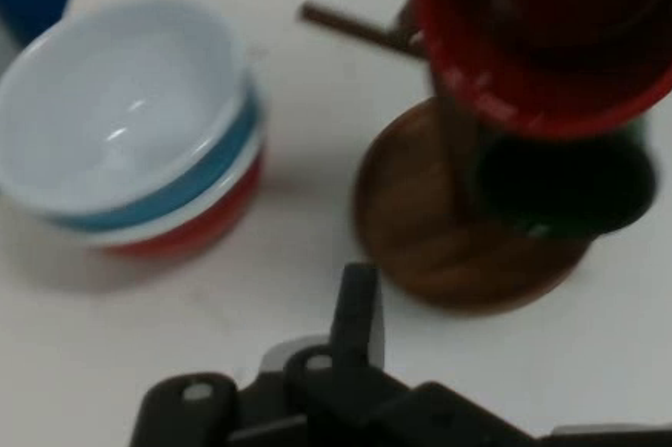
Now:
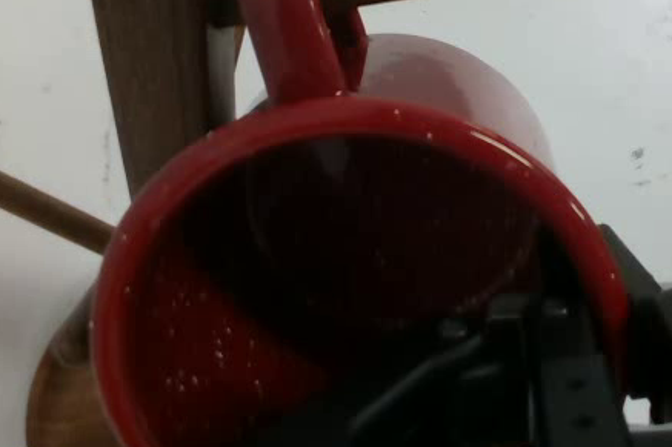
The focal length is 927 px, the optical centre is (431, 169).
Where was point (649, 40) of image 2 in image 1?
out of view
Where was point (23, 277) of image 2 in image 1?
[319, 146]
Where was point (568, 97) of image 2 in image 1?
out of view
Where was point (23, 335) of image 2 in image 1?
[332, 181]
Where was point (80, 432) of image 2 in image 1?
[392, 220]
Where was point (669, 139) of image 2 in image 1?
out of view
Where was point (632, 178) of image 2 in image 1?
out of view
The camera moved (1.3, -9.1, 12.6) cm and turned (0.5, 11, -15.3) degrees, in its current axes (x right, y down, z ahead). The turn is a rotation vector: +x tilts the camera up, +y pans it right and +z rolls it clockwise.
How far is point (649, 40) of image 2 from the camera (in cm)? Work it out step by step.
Match in image 1: out of view, so can't triangulate
Depth by eye ≈ 60.5 cm
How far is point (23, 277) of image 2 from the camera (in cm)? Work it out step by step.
Match in image 1: (319, 146)
Lens distortion: small
Corrected for the turn = (319, 146) rotated by (-0.5, -11, 15.3) degrees = (144, 99)
Parallax in y = 99 - 277 = -178 px
Pixels from centre = 99 - 169 = -70 px
Depth = (focal length · move down - pixels from centre · move ahead) / parallax = (927 · (-9.1) - (-70) · 12.6) / (-178) = (-8435.7 - (-882)) / (-178) = -7553.7 / (-178) = 42.4 cm
